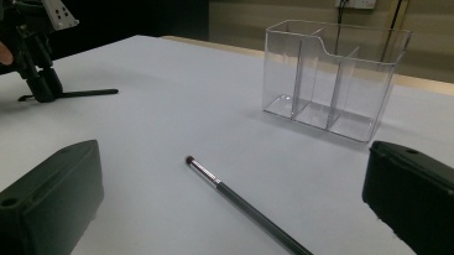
<question>Tell me how wide the holder is. A rough figure will do.</question>
<answer>Roughly 13 centimeters.</answer>
<question>Camera-to-holder range? A rough figure will do.</question>
<answer>Roughly 26 centimeters.</answer>
